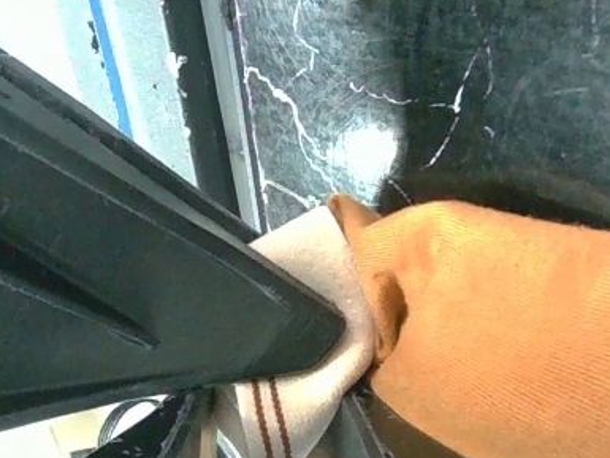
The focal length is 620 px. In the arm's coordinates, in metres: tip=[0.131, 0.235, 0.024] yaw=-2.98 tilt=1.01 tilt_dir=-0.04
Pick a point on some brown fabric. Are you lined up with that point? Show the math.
Brown fabric: at (560, 354)
Where the gripper would land if it went straight down: (349, 346)
Offset right in the image ~ 0.056 m
Offset up in the image ~ 0.051 m
Image right, in the arm's axes = (cos(yaw), sin(yaw)) = (cos(-2.98), sin(-2.98)) = (-0.987, -0.161)
Image up, in the arm's axes = (-sin(yaw), cos(yaw)) = (0.161, -0.987)
Move = offset right * image right + offset up * image up = 0.056 * (-0.987, -0.161) + 0.051 * (0.161, -0.987) = (-0.047, -0.059) m
Goal = tip + move = (0.131, 0.235) + (-0.047, -0.059) = (0.084, 0.176) m
Length of the move = sqrt((-0.047)**2 + (-0.059)**2) = 0.075 m
Lined up (within 0.02 m)? 0.075 >= 0.02, so no
